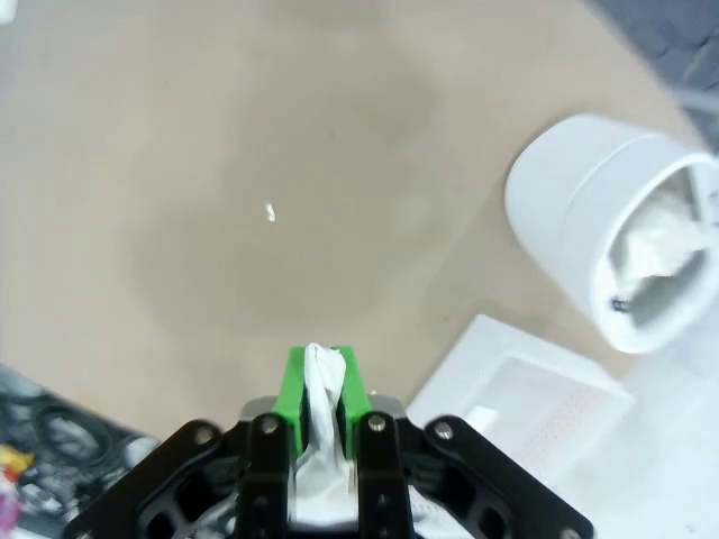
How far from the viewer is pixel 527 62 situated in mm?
261

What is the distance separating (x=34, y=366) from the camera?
356mm

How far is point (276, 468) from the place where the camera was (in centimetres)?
8.7

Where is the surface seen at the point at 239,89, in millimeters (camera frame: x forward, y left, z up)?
(255, 84, 133)

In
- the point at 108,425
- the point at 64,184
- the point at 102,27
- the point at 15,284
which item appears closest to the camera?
the point at 102,27

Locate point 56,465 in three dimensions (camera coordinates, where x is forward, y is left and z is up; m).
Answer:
(0.620, 0.635, -0.388)

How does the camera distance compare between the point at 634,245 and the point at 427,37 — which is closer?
the point at 634,245

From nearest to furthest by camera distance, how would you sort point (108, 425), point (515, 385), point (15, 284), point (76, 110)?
point (76, 110) < point (15, 284) < point (515, 385) < point (108, 425)

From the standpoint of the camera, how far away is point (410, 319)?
1.202 feet

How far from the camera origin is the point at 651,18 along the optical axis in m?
0.932

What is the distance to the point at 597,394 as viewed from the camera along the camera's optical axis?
37.8 centimetres

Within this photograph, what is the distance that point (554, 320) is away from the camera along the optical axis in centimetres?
38.7

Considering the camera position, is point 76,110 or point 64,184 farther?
point 64,184

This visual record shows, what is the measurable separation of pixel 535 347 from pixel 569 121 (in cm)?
20.1

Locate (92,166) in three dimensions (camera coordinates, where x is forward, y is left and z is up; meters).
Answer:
(0.266, 0.211, 0.090)

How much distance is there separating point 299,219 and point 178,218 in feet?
0.319

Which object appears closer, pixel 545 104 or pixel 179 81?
pixel 179 81

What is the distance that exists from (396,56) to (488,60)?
0.227ft

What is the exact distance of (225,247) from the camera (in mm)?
314

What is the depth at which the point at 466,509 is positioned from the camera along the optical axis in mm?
90

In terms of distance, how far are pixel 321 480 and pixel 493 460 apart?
0.054 m

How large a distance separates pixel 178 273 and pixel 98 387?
7.60 inches

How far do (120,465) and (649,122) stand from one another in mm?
932
